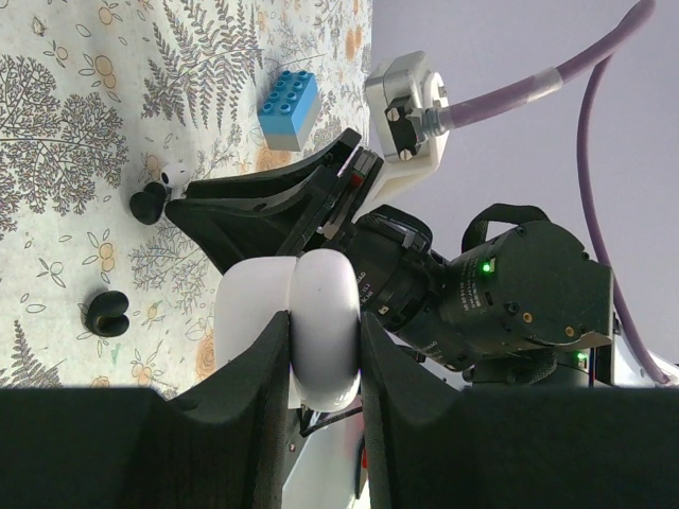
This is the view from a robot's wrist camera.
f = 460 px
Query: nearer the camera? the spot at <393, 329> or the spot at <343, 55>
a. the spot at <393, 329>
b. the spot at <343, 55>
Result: a
